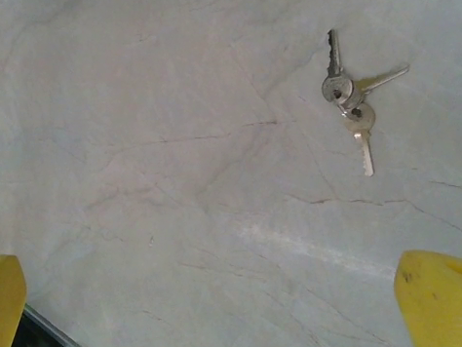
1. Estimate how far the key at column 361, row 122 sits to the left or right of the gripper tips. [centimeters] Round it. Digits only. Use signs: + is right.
8
